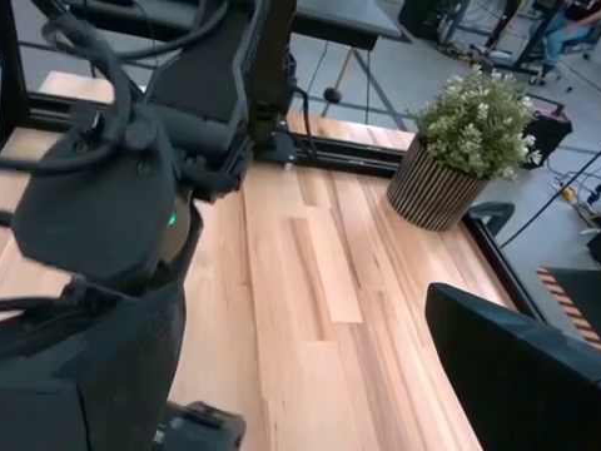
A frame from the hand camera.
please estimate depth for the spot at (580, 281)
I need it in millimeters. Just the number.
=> 2247
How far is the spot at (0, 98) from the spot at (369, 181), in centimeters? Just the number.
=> 58.3
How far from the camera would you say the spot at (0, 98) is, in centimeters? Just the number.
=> 52.7
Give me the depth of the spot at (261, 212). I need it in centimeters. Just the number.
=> 59.1
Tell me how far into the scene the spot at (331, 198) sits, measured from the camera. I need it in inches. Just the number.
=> 26.1
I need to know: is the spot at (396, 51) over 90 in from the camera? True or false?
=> true
